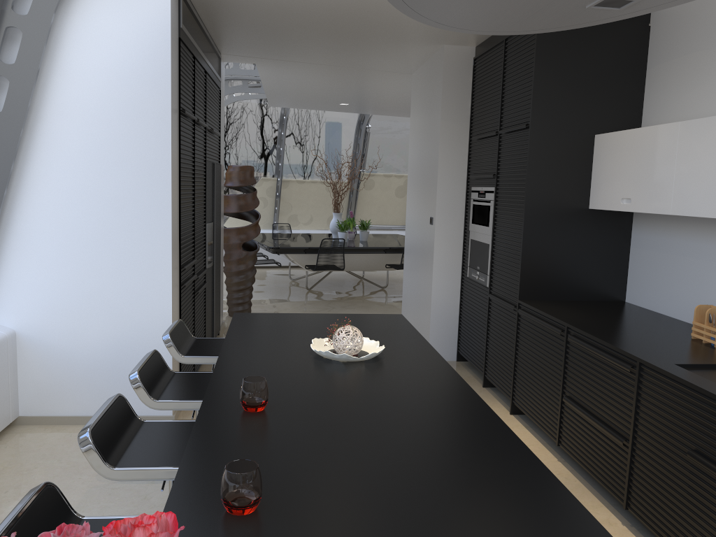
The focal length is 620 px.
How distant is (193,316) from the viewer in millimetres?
4924

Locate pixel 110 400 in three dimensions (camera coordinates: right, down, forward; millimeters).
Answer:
(-857, 455, 2143)

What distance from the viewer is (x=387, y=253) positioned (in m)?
9.25

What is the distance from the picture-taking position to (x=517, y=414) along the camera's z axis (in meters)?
4.54

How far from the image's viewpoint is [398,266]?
9402 mm

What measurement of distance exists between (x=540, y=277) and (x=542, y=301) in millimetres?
170

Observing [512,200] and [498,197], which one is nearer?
[512,200]

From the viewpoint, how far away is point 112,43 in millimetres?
3807

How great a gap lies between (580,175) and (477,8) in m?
3.52

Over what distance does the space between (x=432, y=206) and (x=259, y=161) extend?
21.9 ft

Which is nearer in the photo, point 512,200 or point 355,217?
point 512,200

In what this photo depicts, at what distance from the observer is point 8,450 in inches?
144

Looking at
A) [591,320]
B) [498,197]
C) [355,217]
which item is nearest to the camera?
[591,320]

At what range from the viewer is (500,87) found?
491 centimetres

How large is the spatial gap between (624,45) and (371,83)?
388 cm

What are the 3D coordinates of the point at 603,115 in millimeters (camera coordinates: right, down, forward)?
(1710, -1066, 4327)

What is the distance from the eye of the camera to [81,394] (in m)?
4.07

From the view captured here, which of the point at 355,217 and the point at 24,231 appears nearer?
the point at 24,231

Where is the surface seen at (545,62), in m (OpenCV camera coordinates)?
(1.28, -1.40, 4.23)

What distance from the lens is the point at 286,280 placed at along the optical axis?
1057 centimetres

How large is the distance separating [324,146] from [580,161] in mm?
8258

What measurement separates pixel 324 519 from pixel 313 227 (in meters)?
11.4

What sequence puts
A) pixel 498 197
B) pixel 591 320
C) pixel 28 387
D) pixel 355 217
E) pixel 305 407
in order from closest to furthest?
pixel 305 407 → pixel 591 320 → pixel 28 387 → pixel 498 197 → pixel 355 217
